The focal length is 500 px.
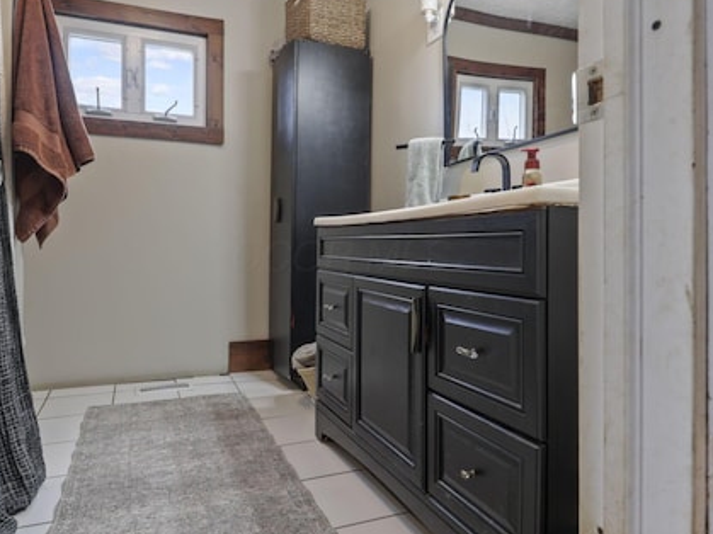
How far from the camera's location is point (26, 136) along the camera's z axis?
1644 millimetres

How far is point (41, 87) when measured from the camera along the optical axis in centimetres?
172

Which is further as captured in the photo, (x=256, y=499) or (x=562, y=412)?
(x=256, y=499)

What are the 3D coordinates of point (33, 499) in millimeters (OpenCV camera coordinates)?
(-988, 707, 1507)

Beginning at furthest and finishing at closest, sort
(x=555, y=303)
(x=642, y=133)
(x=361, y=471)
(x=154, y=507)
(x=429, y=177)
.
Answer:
(x=429, y=177) > (x=361, y=471) > (x=154, y=507) > (x=555, y=303) > (x=642, y=133)

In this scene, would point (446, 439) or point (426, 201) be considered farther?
point (426, 201)

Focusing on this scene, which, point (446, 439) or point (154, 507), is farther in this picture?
point (154, 507)

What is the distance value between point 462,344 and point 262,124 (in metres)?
2.29

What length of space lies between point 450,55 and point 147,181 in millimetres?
1774

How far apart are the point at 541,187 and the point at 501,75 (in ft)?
3.56

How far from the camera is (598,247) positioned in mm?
543

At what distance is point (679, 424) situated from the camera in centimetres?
47

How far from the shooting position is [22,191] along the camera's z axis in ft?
5.73

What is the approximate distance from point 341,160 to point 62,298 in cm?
167

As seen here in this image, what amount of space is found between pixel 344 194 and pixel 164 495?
5.66 feet

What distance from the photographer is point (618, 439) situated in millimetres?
520

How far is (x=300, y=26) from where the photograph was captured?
272 centimetres

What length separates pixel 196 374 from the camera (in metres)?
2.92

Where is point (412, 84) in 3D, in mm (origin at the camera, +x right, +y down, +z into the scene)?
(271, -896, 2427)

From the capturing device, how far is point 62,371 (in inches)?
104

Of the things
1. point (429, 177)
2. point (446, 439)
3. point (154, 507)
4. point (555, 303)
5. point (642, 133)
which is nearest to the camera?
point (642, 133)

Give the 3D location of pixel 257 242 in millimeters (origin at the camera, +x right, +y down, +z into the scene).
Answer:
(-609, -153, 3035)

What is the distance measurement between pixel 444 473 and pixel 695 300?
35.7 inches
